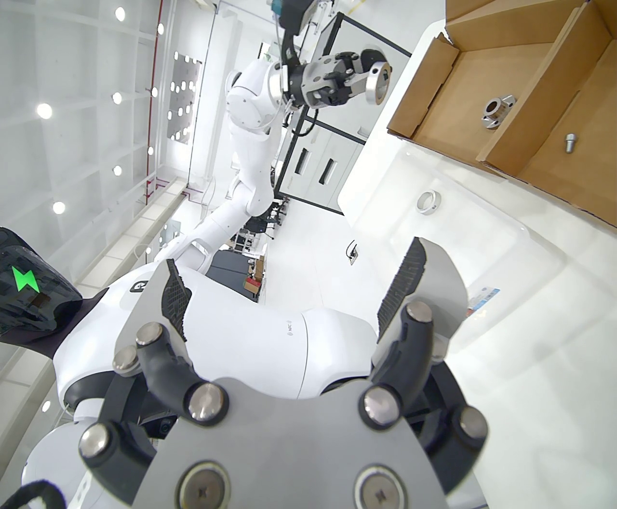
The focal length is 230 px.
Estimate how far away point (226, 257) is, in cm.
518.5
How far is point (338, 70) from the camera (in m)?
0.324
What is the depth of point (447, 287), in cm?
7.9
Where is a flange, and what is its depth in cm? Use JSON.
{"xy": [494, 111], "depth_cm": 33.8}
